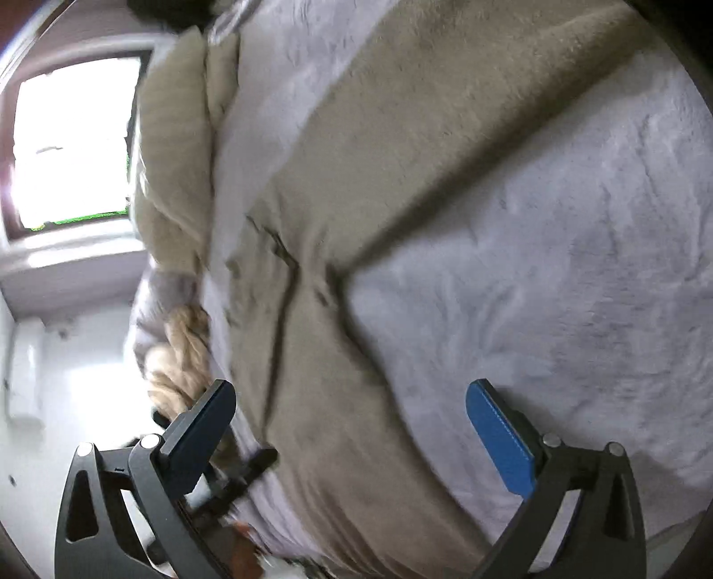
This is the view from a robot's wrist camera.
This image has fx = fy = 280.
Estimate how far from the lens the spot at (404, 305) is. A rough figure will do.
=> Somewhere near 15 cm.
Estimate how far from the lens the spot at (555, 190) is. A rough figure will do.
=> Somewhere near 7 cm.
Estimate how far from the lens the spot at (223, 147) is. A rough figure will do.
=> Somewhere near 38 cm.
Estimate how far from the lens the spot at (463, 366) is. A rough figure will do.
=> Somewhere near 12 cm.
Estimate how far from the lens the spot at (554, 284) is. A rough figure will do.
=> Somewhere near 8 cm.
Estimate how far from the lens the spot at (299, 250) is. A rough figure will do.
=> Somewhere near 24 cm.
